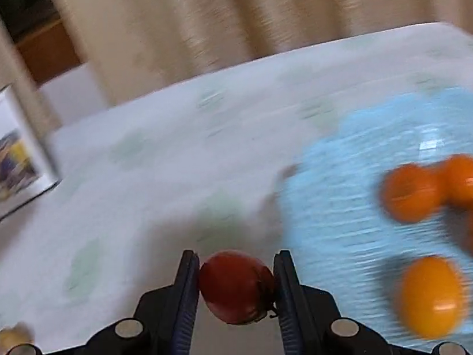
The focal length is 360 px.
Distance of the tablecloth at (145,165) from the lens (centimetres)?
37.6 cm.
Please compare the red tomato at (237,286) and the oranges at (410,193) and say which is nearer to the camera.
The red tomato.
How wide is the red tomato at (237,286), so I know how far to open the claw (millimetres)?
25 mm.
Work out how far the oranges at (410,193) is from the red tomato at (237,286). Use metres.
0.138 m.
